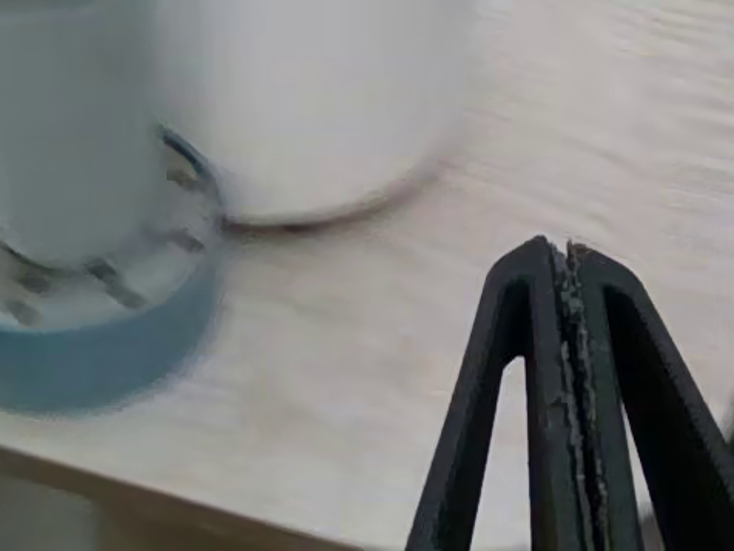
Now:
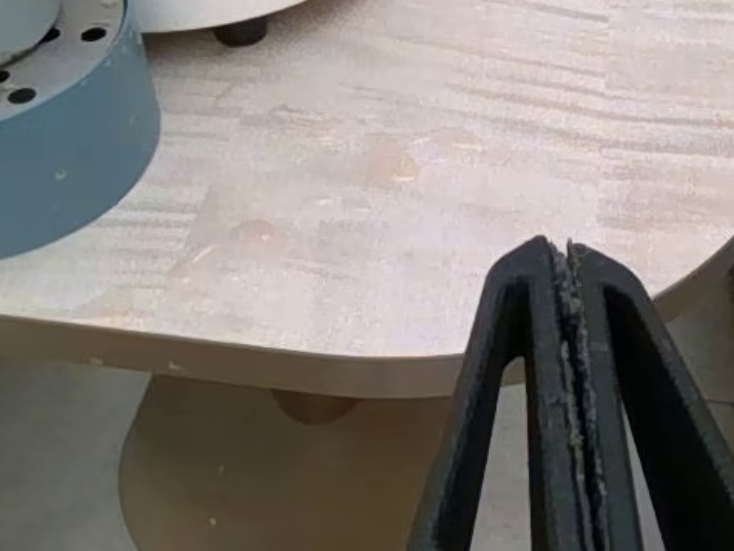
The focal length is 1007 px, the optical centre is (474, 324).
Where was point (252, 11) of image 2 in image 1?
[316, 203]
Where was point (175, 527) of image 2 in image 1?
out of view
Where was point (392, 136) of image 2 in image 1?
[418, 342]
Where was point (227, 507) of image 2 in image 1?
out of view
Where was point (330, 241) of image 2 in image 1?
[356, 436]
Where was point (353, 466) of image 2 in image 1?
hidden
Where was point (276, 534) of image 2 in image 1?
out of view
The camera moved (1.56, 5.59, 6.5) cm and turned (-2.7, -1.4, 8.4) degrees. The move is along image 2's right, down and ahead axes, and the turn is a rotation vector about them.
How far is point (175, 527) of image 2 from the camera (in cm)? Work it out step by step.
Same point in image 1: out of view, so can't triangulate
Estimated depth ≈ 103.5 cm
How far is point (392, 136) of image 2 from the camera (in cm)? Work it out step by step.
Same point in image 1: (418, 342)
Lens distortion: small
Without the rotation = (418, 342) rotated by (2.7, 1.4, -8.4) degrees = (442, 301)
Parallax in y = 301 - 136 = 165 px
Pixels from centre = 301 - 324 = -23 px
Depth = (focal length * move down - pixels from centre * move ahead) / parallax = (1007 * 5.59 - (-23) * 6.5) / 165 = (5629.13 - (-149.5)) / 165 = 5778.63 / 165 = 35.0 cm
